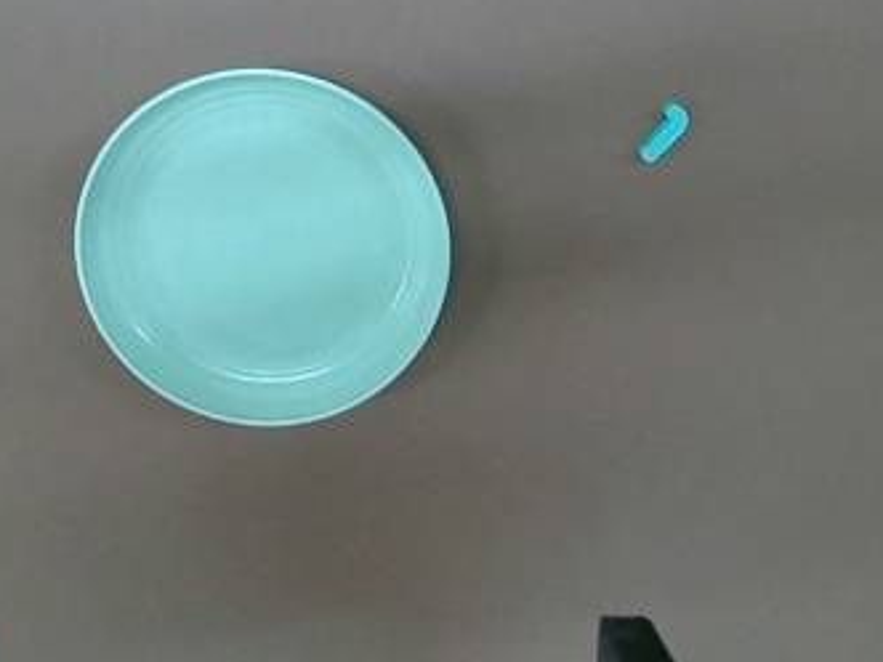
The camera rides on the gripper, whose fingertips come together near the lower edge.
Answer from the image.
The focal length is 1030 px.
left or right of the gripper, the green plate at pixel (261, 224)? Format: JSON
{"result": "left"}
